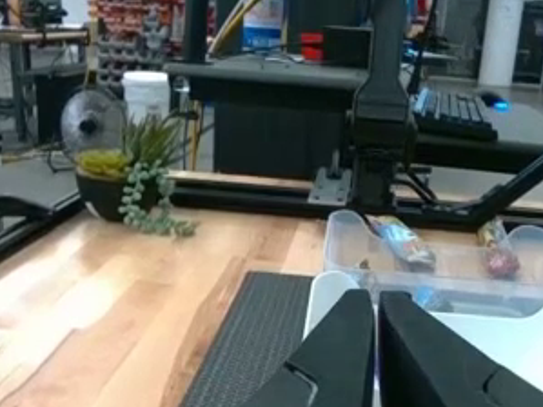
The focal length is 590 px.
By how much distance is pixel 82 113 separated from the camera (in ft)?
11.34

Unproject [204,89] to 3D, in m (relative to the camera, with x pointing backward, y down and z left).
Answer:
(-1.130, -0.214, 0.125)

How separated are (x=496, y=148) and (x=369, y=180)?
247 mm

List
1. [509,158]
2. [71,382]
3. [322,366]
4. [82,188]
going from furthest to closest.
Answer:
[509,158], [82,188], [71,382], [322,366]

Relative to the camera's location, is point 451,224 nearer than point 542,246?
No

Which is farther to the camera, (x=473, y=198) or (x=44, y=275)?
(x=473, y=198)

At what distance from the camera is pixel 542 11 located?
404.8 cm

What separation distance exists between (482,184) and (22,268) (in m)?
0.63

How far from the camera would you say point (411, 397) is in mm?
76

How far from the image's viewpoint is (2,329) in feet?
1.67

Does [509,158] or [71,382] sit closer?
[71,382]

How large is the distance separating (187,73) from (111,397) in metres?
0.81

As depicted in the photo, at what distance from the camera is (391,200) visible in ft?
2.56

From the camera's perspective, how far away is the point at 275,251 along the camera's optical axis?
0.67m

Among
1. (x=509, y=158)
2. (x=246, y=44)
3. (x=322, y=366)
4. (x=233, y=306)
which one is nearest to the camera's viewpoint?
(x=322, y=366)

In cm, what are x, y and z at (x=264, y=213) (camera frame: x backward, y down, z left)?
(-79.5, 1.4, 0.8)

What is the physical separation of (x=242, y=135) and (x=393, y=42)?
746mm

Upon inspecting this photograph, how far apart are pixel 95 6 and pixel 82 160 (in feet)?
12.80

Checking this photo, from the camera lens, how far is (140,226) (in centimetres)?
73.6

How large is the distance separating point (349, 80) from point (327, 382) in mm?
1001

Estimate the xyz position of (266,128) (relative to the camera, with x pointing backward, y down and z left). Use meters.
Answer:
(-1.391, -0.176, 0.010)

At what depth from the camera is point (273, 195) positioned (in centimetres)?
83.1

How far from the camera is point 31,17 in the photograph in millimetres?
4213
